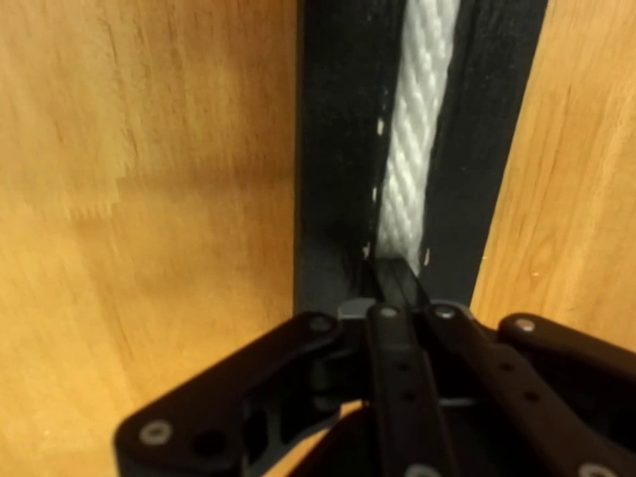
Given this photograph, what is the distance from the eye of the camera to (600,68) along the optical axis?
210 millimetres

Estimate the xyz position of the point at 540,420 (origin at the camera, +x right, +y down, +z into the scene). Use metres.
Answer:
(0.037, 0.030, 0.082)

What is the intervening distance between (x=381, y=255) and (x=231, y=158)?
0.246 ft

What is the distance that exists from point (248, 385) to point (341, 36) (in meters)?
0.09

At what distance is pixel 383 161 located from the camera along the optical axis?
150 millimetres

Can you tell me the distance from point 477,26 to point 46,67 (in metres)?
0.14

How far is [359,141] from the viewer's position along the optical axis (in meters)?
0.14

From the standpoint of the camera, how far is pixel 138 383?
0.815 feet

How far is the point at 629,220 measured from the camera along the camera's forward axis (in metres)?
0.26

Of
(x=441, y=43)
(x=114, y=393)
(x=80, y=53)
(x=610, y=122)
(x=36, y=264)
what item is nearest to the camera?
(x=441, y=43)

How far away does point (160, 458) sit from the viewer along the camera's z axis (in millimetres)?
79

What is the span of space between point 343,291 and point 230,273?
0.07 m

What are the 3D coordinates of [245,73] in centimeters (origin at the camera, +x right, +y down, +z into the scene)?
(-2.7, -6.2, 18.2)

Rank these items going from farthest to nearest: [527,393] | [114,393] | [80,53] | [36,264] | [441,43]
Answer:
[114,393] > [36,264] > [80,53] > [441,43] > [527,393]

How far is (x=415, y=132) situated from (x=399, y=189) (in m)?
0.02

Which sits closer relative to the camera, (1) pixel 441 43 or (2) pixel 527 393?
(2) pixel 527 393

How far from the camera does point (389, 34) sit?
13.2 centimetres

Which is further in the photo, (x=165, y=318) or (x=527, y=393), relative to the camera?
(x=165, y=318)

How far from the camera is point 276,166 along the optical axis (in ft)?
0.67

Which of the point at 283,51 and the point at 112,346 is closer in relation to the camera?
the point at 283,51

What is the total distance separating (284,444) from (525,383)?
54 millimetres

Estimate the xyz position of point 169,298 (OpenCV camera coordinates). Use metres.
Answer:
(-0.070, 0.028, 0.226)

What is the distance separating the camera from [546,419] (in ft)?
0.27
